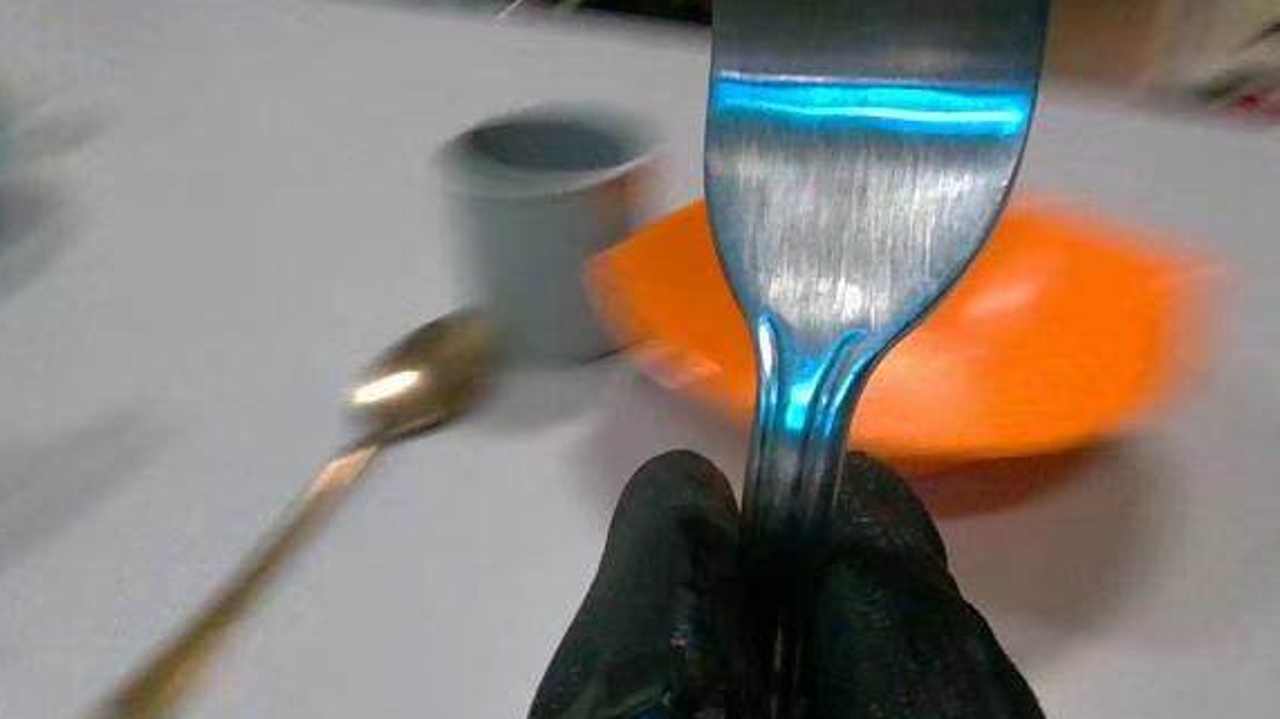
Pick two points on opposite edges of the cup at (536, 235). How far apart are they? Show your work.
True size ≈ 6.1 cm
Opposite edges: (465, 235), (626, 235)
Size in the image = 626 − 465 = 161 px
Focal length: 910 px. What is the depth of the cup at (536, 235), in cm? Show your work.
Distance = focal length × true size ÷ size in the image = 910 × 6.1 ÷ 161 = 34.5 cm
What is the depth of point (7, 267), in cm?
45.2
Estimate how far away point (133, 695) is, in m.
0.249
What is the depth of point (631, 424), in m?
0.343
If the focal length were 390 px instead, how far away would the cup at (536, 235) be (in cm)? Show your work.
Distance = focal length × true size ÷ size in the image = 390 × 6.1 ÷ 161 = 14.8 cm
